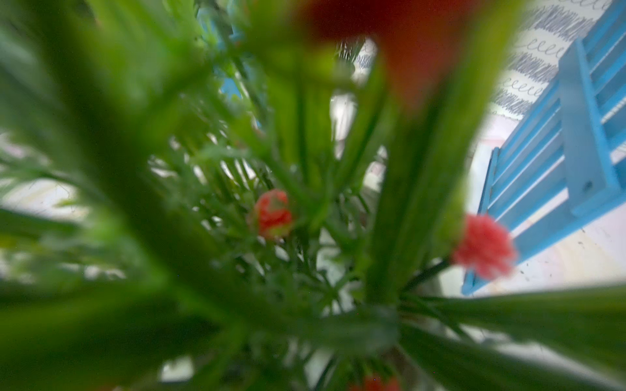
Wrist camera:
> does the spot at pixel (540, 125) exceed 15 inches in distance from the camera
A) No
B) Yes
A
> closest to cam between the spot at pixel (238, 361) and the spot at pixel (542, 24)?
A) the spot at pixel (542, 24)
B) the spot at pixel (238, 361)
B
> Distance from camera: which is greater, the spot at pixel (536, 200) or the spot at pixel (557, 44)?
A) the spot at pixel (536, 200)
B) the spot at pixel (557, 44)
B
> Tell me how far into the scene the spot at pixel (508, 82) sits, measured from the camera.
A) 51.2 inches
B) 27.7 inches
C) 14.9 inches
C
> Find out if the spot at pixel (510, 93) is farther than 26 inches from the camera
A) Yes
B) No
B
